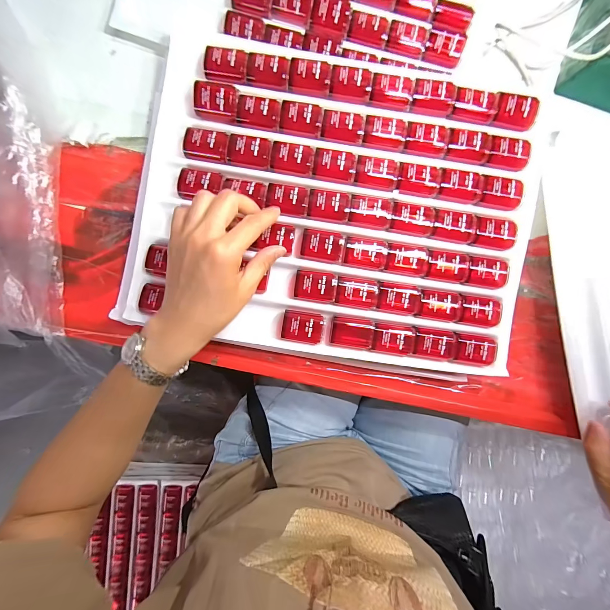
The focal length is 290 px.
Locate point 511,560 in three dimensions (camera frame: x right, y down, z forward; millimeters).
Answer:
(390, 482, 539)

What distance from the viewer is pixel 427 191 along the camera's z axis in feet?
0.95

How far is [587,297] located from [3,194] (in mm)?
604

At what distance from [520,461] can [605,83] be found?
1.941ft

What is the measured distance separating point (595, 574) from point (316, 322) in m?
0.68

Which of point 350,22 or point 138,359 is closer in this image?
point 138,359

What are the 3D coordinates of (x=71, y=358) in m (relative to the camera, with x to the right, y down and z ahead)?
(-0.297, 0.068, 0.363)

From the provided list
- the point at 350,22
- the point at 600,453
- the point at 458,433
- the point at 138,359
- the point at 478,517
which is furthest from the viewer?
the point at 478,517

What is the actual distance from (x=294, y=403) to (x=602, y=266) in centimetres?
37.7

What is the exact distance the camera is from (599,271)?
0.980 ft

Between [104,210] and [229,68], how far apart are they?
20.3 centimetres

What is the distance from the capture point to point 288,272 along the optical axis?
0.30m

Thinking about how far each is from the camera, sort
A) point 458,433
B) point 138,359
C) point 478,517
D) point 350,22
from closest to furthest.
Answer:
point 138,359
point 350,22
point 458,433
point 478,517

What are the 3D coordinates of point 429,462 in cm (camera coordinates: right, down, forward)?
(16.5, 21.0, 37.9)

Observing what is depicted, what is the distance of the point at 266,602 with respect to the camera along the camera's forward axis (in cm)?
18.0

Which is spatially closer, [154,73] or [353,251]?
[353,251]

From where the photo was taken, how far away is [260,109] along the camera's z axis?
282 mm

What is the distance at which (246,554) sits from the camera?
21.4 centimetres

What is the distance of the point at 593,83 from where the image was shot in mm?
316

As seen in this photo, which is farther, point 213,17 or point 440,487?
point 440,487

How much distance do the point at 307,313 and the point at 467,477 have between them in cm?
51.8

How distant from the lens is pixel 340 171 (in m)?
0.28

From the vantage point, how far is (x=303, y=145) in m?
0.28
